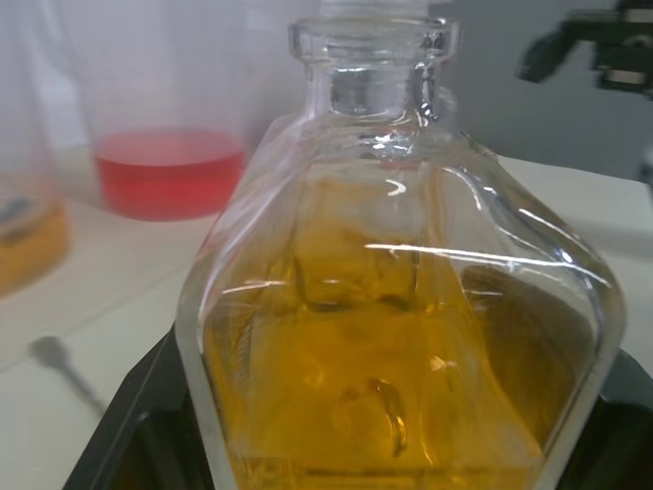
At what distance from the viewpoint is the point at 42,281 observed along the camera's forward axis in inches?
12.92

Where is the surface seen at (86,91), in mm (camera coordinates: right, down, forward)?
(-218, -140, 366)

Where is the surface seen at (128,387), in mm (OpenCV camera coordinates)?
(-31, 23, 64)

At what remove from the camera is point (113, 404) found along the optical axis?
2.45 inches

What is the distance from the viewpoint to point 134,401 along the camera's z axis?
2.40 inches

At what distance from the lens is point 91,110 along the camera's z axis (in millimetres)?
375

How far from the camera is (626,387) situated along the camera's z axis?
6.2 centimetres

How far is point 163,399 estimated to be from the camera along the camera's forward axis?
0.201 feet

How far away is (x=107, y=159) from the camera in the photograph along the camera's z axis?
0.392 metres

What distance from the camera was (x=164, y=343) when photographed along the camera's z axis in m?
0.072

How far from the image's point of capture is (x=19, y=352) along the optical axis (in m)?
0.251

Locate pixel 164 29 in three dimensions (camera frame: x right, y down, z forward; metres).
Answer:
(-0.137, -0.184, 0.341)
